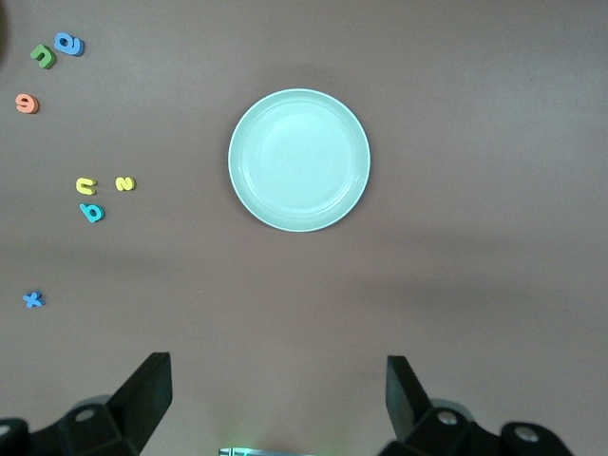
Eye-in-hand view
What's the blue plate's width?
19.8 centimetres
